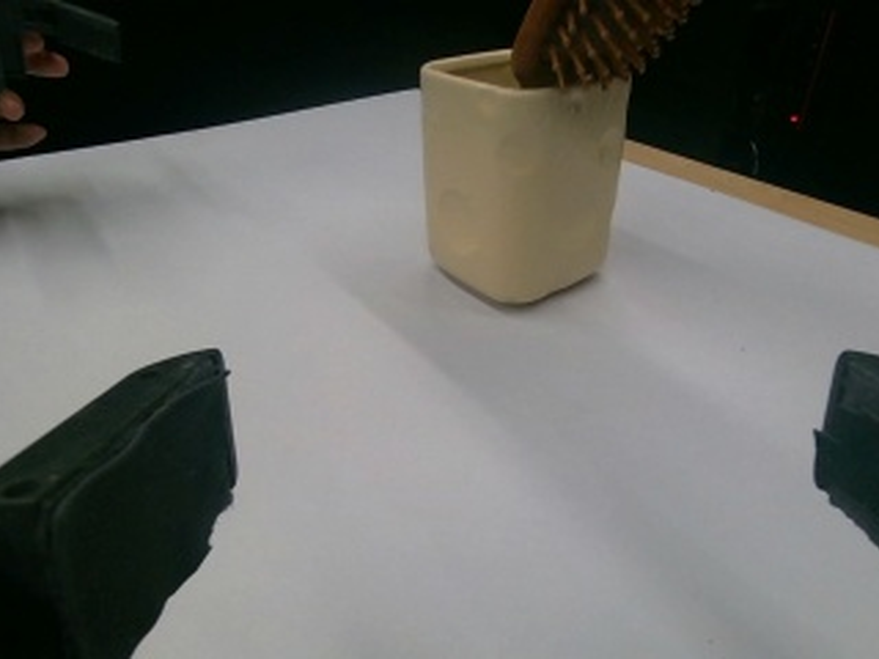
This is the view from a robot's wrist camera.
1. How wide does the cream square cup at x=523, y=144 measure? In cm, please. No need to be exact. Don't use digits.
Ten centimetres.
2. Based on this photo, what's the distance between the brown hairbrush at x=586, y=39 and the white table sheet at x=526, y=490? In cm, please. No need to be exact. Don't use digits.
Eighteen centimetres.
